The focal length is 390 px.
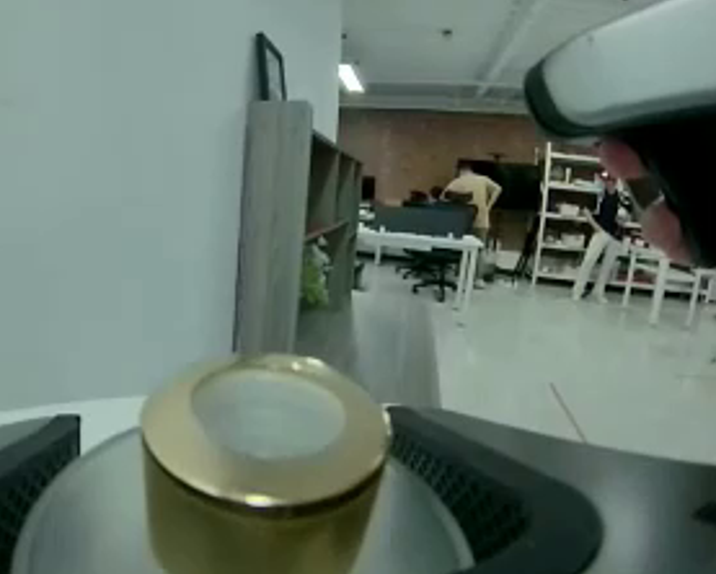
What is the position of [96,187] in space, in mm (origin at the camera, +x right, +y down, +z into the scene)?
(-282, -107, 354)

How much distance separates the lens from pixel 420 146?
5.173 metres

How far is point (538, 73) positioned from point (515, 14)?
3986 mm

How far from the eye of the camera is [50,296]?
1.024 feet

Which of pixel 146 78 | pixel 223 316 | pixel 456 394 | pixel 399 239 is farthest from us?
pixel 399 239

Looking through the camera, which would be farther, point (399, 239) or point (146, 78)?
point (399, 239)

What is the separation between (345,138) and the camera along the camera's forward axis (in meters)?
5.102

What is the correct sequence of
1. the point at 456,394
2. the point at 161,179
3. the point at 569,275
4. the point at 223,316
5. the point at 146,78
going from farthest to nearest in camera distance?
the point at 569,275, the point at 456,394, the point at 223,316, the point at 161,179, the point at 146,78

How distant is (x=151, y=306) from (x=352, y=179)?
97.8 centimetres

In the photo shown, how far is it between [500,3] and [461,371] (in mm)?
3027

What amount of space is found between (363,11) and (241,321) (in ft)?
11.569

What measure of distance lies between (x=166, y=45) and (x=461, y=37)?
4229 mm

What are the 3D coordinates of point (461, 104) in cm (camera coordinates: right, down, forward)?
(147.1, -237.4, 501.7)

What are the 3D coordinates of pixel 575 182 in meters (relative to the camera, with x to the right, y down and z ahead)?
(3.225, -1.427, 5.567)

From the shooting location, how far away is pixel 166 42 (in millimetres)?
423

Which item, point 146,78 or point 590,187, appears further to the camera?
point 590,187

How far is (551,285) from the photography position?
5.957m

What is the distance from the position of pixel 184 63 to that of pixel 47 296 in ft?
1.274

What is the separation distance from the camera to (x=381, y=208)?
11.770 feet

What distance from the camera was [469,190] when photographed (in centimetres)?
479.2

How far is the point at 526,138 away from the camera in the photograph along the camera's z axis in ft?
17.133

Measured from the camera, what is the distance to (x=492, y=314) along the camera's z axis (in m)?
4.263

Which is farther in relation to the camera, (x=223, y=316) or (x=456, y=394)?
(x=456, y=394)
